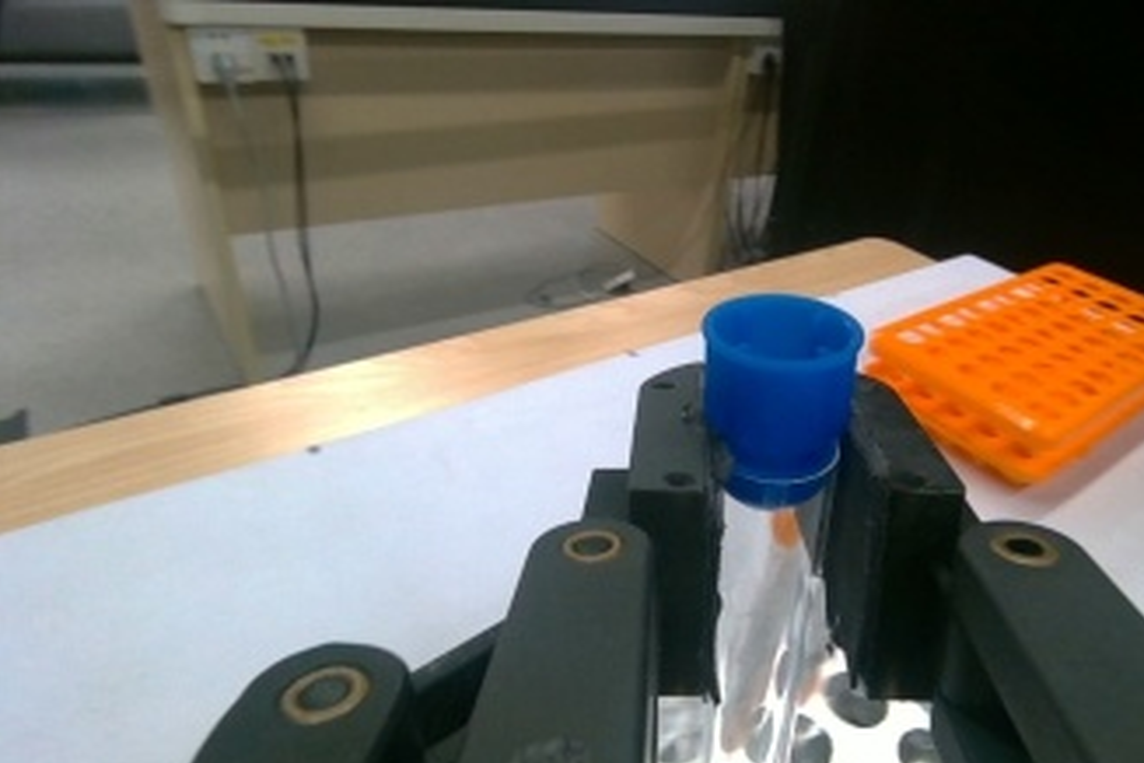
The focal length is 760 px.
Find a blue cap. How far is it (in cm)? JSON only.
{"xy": [781, 379], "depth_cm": 8.8}
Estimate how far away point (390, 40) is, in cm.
136.9
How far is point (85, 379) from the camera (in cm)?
154.7
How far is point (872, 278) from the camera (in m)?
0.695
